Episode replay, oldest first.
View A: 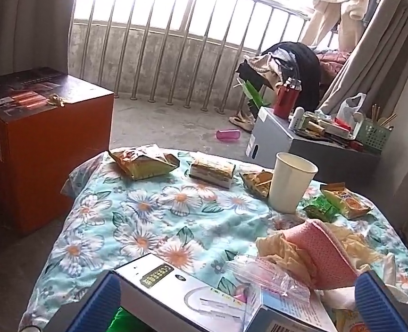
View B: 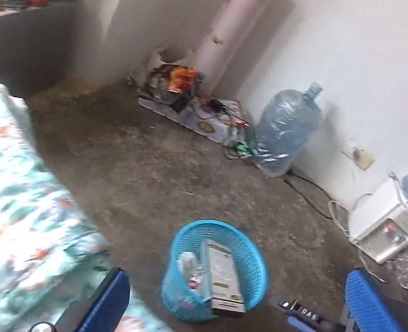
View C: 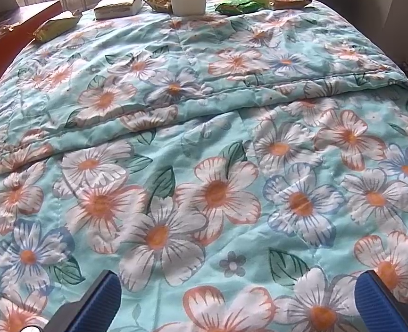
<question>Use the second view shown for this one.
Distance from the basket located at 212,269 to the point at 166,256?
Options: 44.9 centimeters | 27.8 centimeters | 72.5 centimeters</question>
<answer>27.8 centimeters</answer>
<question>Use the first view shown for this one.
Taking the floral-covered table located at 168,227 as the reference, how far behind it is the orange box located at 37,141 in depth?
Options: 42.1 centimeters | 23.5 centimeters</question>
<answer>42.1 centimeters</answer>
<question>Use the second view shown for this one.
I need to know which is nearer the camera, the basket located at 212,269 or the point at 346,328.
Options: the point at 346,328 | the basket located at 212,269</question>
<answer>the point at 346,328</answer>
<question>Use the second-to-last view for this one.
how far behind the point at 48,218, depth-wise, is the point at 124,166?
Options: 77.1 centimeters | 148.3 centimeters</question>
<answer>77.1 centimeters</answer>
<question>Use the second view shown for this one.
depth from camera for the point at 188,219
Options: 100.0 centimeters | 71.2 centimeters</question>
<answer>100.0 centimeters</answer>
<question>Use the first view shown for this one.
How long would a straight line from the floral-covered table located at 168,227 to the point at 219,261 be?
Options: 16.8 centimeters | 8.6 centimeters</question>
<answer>8.6 centimeters</answer>
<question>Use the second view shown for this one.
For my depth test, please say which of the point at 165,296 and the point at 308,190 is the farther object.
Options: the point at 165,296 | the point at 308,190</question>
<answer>the point at 308,190</answer>
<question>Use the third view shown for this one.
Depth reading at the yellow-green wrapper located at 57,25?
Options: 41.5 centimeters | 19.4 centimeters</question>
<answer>41.5 centimeters</answer>
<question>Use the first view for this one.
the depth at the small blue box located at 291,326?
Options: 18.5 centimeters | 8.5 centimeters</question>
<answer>18.5 centimeters</answer>
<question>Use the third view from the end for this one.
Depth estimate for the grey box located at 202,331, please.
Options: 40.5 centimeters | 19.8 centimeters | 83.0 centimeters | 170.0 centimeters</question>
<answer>19.8 centimeters</answer>
